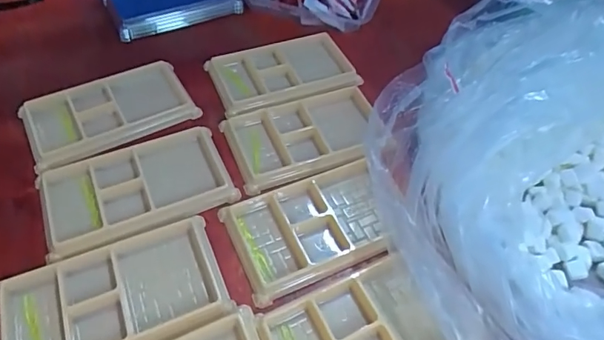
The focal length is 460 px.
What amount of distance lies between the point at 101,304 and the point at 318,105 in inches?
9.58

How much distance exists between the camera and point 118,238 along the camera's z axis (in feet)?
1.05

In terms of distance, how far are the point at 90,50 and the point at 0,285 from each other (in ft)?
0.81

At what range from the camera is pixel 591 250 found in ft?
1.14

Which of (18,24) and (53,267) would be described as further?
(18,24)

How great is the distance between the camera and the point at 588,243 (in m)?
0.35

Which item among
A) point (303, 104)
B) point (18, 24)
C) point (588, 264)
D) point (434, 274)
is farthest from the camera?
point (18, 24)

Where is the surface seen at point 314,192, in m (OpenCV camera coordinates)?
(0.009, 0.017, 0.365)

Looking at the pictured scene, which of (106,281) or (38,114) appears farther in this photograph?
(38,114)

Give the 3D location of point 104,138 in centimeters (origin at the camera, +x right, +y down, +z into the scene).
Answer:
(-16.5, -2.7, 37.4)

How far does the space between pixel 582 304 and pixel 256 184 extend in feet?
0.77

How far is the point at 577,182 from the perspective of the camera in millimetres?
371

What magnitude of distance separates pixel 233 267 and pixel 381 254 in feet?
0.35

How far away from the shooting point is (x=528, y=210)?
1.113 feet

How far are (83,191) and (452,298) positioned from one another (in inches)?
11.08

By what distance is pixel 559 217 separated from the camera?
35.7 centimetres

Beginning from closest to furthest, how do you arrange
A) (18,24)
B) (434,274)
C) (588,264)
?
1. (434,274)
2. (588,264)
3. (18,24)

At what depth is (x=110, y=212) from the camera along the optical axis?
1.143ft

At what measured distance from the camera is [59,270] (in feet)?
0.99

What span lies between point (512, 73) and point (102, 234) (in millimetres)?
316

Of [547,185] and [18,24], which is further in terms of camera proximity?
[18,24]

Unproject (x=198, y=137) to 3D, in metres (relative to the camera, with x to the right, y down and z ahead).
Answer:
(-0.088, -0.028, 0.388)

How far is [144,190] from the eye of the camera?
1.156 feet
